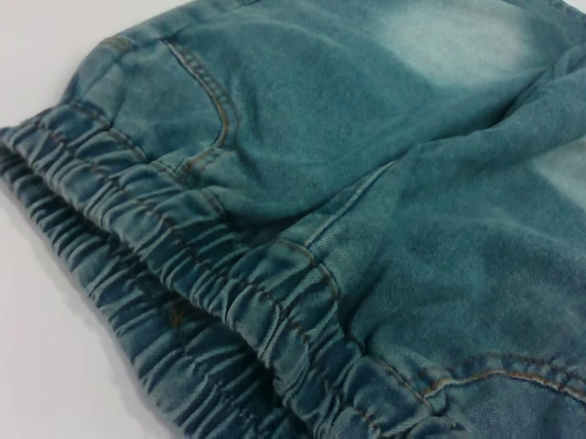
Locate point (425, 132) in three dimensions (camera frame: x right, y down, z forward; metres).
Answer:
(0.073, -0.048, 0.296)

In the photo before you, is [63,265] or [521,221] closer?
[63,265]

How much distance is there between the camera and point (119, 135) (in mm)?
238

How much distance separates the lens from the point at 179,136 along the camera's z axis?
25.0 centimetres

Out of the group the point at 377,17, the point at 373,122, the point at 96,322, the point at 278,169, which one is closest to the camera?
the point at 96,322

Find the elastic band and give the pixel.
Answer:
[183, 311]

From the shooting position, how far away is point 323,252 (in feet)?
0.73

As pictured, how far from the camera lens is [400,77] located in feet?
1.11

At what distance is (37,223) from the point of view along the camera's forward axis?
0.21m

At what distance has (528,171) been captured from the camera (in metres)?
0.30

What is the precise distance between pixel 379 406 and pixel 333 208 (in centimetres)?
8.6

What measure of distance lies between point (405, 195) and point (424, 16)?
202mm

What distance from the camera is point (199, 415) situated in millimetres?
189

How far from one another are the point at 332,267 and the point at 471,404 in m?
0.07

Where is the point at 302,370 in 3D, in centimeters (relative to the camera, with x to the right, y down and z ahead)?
(0.6, 5.3, 19.8)

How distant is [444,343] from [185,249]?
109 millimetres

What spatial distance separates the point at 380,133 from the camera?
289 millimetres

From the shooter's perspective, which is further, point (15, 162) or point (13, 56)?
point (13, 56)
